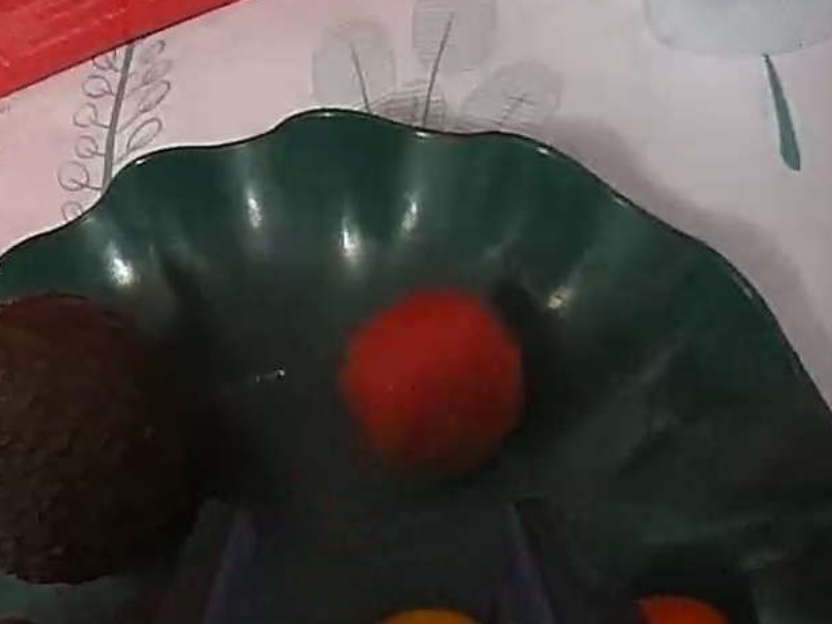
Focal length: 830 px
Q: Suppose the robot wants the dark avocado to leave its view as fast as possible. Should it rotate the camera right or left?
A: Right
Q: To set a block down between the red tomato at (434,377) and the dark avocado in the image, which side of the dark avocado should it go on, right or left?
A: Right
